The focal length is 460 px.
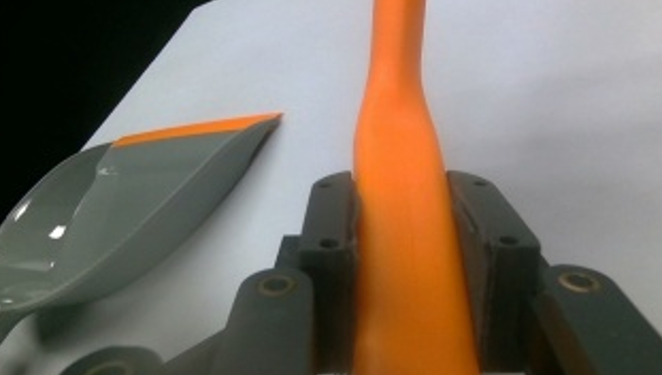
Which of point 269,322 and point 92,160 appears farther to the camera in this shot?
point 92,160

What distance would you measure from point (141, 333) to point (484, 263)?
189mm

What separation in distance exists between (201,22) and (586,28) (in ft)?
1.279

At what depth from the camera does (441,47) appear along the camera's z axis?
22.9 centimetres

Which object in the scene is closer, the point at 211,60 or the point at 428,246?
the point at 428,246

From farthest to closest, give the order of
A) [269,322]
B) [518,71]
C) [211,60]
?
[211,60] > [518,71] > [269,322]

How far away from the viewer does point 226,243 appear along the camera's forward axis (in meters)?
0.224

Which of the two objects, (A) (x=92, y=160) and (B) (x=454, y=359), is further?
(A) (x=92, y=160)

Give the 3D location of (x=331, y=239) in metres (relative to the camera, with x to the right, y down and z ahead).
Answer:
(0.000, 0.009, 0.078)

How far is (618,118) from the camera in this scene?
15.0 cm

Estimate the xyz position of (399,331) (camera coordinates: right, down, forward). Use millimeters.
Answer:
(11, 23, 74)

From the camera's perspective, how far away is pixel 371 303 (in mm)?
78

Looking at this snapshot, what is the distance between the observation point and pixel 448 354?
0.071 m

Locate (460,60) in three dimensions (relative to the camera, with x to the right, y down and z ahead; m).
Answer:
(0.062, -0.060, 0.215)

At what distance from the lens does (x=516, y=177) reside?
158 mm

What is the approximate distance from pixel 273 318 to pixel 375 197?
1.40 inches

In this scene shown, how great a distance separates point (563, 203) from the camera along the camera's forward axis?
142 mm

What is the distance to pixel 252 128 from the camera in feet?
0.819

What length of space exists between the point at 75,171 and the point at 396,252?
1.094ft

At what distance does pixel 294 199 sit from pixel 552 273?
0.157 meters

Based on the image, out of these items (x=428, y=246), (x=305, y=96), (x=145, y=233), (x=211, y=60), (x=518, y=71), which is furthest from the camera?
(x=211, y=60)

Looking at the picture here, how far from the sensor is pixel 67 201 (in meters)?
0.334

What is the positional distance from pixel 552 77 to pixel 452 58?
0.178ft
